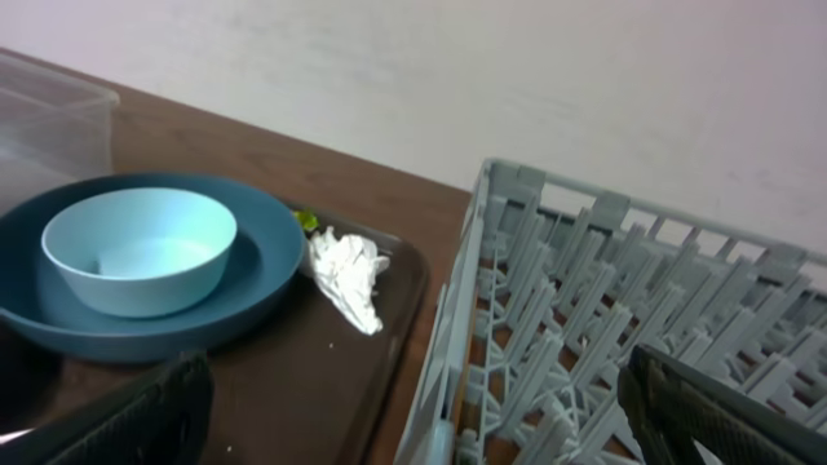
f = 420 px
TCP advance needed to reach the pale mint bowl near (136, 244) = 9.2 in
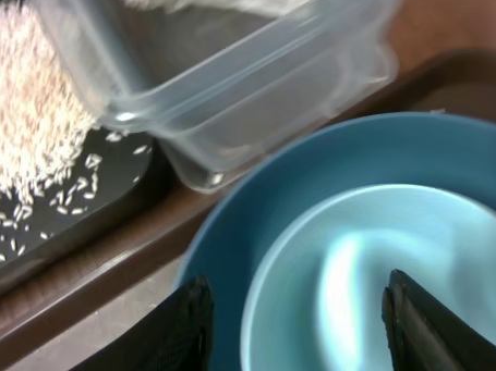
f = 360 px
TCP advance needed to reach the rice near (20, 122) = 5.6 in
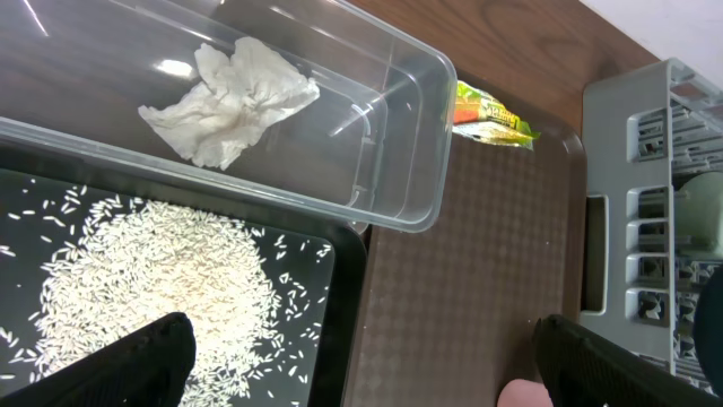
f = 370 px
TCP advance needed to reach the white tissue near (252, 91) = 8.3 in
